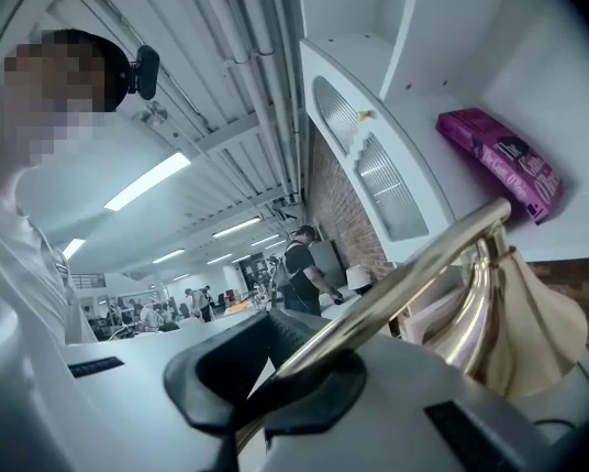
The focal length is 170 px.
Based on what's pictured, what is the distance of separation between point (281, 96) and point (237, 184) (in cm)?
189.6

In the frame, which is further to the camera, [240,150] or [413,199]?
[240,150]

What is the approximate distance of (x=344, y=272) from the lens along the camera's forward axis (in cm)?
264.8

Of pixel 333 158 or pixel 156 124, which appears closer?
pixel 156 124

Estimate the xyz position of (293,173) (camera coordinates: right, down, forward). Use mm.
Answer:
(4, -904, 2293)

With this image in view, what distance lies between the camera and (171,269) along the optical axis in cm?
324.3

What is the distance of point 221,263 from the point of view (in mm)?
3314

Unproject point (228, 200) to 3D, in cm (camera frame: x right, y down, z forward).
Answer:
(-134.6, -71.5, 313.1)

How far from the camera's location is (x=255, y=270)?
3.309 metres

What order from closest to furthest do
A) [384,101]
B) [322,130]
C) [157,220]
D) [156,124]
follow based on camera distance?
1. [384,101]
2. [322,130]
3. [156,124]
4. [157,220]

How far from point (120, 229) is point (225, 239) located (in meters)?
2.188

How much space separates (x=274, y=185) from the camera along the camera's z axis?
333.0cm

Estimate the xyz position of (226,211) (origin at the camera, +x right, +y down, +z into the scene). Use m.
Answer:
(-1.387, -0.495, 3.188)

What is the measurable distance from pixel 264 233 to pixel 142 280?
11.161 feet

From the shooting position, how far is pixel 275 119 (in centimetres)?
140.1

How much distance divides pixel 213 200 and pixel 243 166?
1.011m

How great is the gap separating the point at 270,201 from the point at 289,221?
0.567 meters

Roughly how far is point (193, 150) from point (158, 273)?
11.253ft

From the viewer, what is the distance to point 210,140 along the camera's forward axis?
1.469 meters

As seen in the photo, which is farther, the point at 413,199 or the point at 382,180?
the point at 382,180

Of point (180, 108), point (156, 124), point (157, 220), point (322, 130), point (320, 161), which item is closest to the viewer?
point (322, 130)

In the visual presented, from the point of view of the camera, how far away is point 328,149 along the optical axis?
1378 mm

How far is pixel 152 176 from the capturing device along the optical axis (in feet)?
3.703
